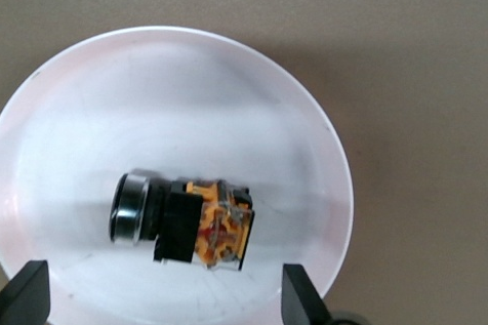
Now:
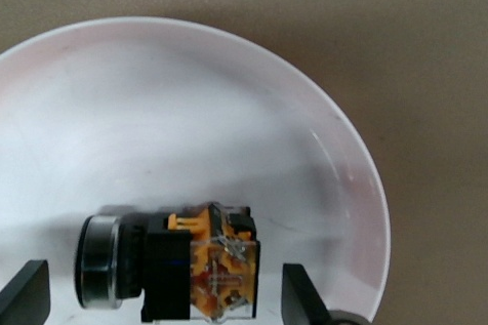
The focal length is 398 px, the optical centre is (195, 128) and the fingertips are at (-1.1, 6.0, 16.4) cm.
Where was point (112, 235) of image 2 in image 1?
[143, 190]
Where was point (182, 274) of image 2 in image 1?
[192, 226]
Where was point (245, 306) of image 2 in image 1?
[234, 260]
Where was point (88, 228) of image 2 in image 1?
[125, 181]
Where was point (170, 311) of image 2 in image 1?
[177, 254]
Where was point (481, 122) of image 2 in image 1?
[434, 152]
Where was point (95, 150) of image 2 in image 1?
[137, 123]
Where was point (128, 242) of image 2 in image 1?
[154, 197]
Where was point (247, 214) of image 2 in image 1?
[246, 193]
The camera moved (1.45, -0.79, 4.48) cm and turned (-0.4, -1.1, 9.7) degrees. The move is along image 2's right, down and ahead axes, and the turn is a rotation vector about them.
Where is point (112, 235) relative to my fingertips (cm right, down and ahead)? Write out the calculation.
Match in image 1: (143, 190)
Lens distortion: small
With the camera's turn undone = (143, 190) rotated by (0.4, 1.1, -9.7) degrees = (162, 194)
Parallax in x = 162 − 112 = 50 px
Pixels from centre = 162 − 195 = -33 px
Depth = (focal length × move right − pixels from centre × move ahead) / parallax = (398 × 1.45 − (-33) × 4.48) / 50 = (577.1 − (-147.84)) / 50 = 724.94 / 50 = 14.5 cm
Right of the camera = (x − centre x) × depth / focal length = (112 − 195) × 14.5 / 398 = -3.0 cm
Down from the camera = (y − centre y) × depth / focal length = (235 − 128) × 14.5 / 398 = 3.9 cm
Offset = (right, down, depth) − fingertips = (-3.0, 3.9, 14.5) − (-1.1, 6.0, 16.4) = (-1.9, -2.1, -1.9) cm
Between the fingers? no
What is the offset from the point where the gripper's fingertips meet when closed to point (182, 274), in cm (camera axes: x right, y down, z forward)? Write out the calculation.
Match in image 1: (192, 226)
Lens distortion: small
With the camera's turn undone = (192, 226) rotated by (0.4, 1.1, -9.7) degrees = (216, 222)
Parallax in y = 222 − 274 = -52 px
Pixels from centre = 222 − 128 = 94 px
Depth = (focal length × move down − pixels from centre × move ahead) / parallax = (398 × (-0.79) − 94 × 4.48) / (-52) = (-314.42 − 421.12) / (-52) = -735.54 / (-52) = 14.1 cm
Right of the camera = (x − centre x) × depth / focal length = (182 − 195) × 14.1 / 398 = -0.5 cm
Down from the camera = (y − centre y) × depth / focal length = (274 − 128) × 14.1 / 398 = 5.2 cm
Offset = (right, down, depth) − fingertips = (-0.5, 5.2, 14.1) − (-1.1, 6.0, 16.4) = (0.6, -0.8, -2.3) cm
Between the fingers? maybe
